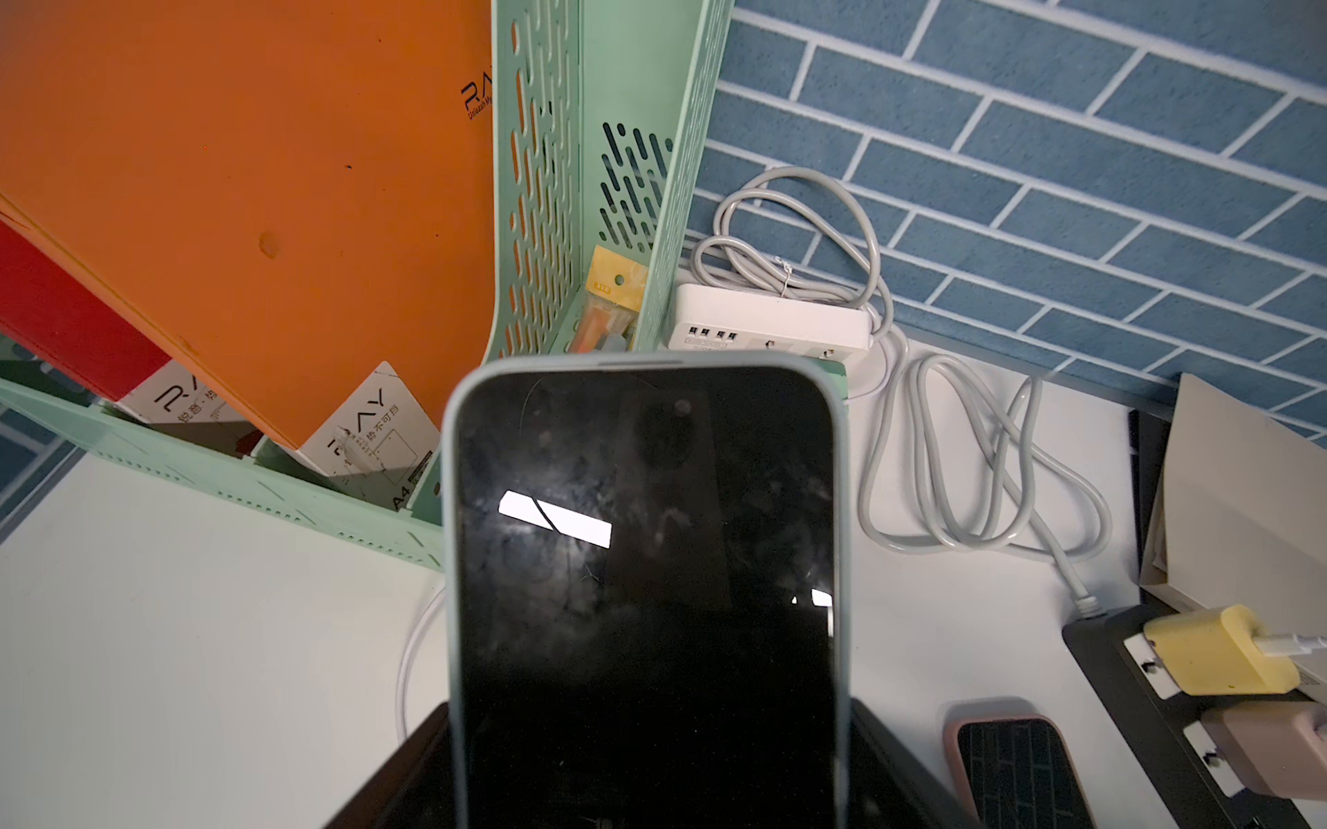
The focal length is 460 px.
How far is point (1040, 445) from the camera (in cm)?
40.2
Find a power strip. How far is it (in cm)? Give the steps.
Position in the image: (721, 320)
Endpoints: (673, 316), (871, 330)
Apparent span = sqrt((871 - 673)**2 + (330 - 316)**2) = 198 px
Actual span ~ 16.0 cm
Depth = focal length * actual span / apparent span = 460 * 16.0 / 198 = 37.2 cm
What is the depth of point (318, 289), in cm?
20.6
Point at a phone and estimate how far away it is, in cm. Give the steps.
Position in the image: (1011, 767)
Endpoints: (953, 776), (1074, 771)
Apparent span = sqrt((1074 - 953)**2 + (776 - 771)**2) = 121 px
Actual span ~ 7.5 cm
Depth = focal length * actual span / apparent span = 460 * 7.5 / 121 = 28.5 cm
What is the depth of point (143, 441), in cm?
23.2
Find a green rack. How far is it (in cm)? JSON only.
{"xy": [605, 70], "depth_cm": 27.9}
